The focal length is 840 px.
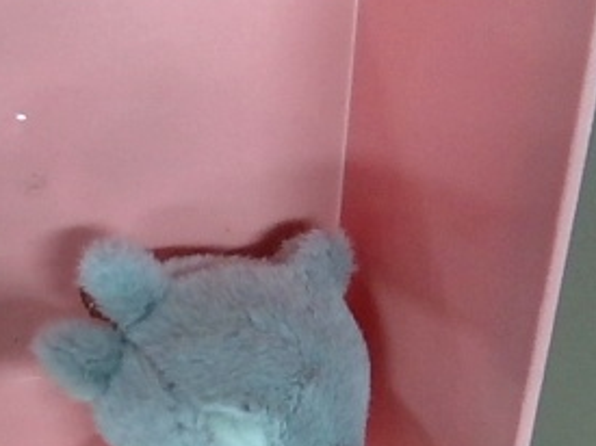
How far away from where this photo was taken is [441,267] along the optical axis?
0.246 meters

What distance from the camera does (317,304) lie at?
0.260 metres

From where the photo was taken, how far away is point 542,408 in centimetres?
37.2

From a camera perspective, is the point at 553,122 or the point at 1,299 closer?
the point at 553,122

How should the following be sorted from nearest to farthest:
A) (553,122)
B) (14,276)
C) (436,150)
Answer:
1. (553,122)
2. (436,150)
3. (14,276)

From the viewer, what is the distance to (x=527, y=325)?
21.6cm

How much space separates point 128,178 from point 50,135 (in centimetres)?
2.9

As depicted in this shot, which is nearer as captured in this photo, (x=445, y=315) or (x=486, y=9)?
(x=486, y=9)

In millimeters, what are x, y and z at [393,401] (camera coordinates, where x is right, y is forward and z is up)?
(29, 276, -56)

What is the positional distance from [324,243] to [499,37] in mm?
92

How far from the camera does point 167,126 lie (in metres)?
0.260

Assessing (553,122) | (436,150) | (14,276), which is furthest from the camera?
(14,276)

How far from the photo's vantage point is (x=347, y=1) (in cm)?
26.6

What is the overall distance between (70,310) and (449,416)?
122 millimetres

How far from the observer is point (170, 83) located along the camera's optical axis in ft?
0.836

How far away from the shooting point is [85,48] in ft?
0.791

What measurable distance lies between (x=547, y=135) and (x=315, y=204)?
103 mm

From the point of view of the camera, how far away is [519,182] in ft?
0.695

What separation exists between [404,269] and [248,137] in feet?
0.210

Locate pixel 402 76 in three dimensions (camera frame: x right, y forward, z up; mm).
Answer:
(30, 251, 43)

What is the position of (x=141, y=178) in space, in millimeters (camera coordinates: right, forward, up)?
(-50, 264, 14)

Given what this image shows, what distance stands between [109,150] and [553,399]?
221 mm
